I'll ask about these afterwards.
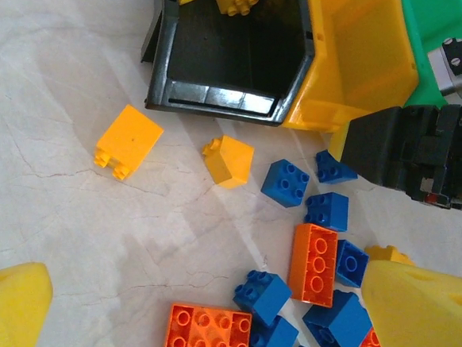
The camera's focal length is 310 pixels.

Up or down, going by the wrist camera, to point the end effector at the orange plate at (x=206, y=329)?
down
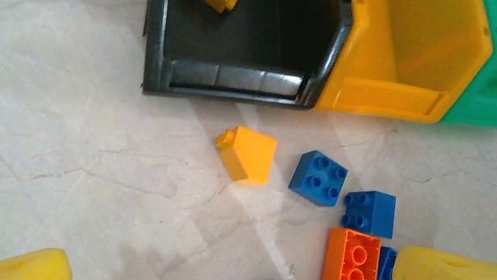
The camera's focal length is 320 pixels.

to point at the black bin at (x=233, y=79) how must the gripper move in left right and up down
0.003 m to the right and 0.017 m up
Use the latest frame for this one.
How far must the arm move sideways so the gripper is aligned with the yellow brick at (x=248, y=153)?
0.012 m to the right
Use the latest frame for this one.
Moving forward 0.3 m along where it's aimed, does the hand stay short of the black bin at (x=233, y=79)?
no
